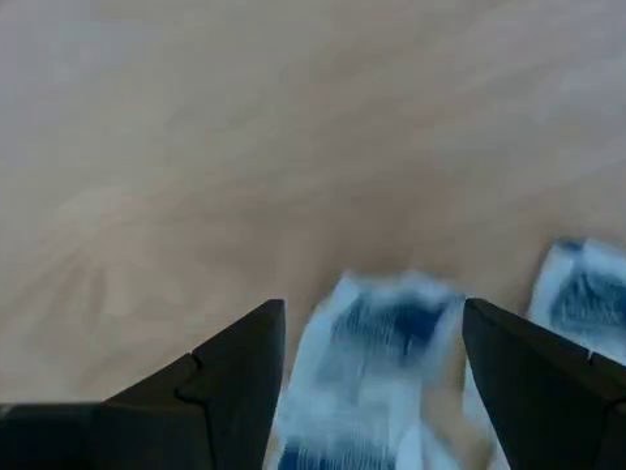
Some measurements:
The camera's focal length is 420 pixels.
Q: How far is the point at (384, 145) away from the point at (155, 357) in metres? Reply in plain English.
A: I'd say 0.091 metres.
Q: Need depth of the point at (155, 357) from the camera. Report lengths in metres. Reply in plain English.
A: That's 0.129 metres.
Q: How much distance lies between the point at (437, 118) and the point at (581, 259), point to point in metres? Reply in plain English.
A: Close to 0.054 metres.
